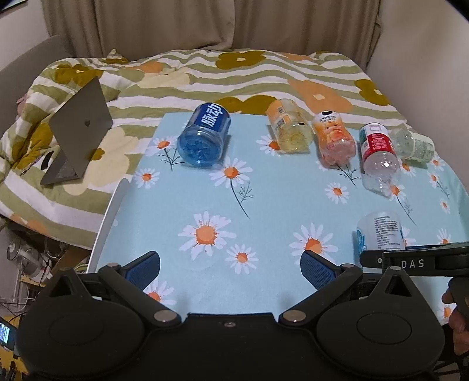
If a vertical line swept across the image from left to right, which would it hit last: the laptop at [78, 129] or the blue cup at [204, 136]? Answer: the blue cup
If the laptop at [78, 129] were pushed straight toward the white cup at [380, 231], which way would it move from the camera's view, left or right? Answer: right
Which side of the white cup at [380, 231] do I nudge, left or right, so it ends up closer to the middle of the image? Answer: right
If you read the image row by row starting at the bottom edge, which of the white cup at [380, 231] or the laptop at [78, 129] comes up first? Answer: the white cup
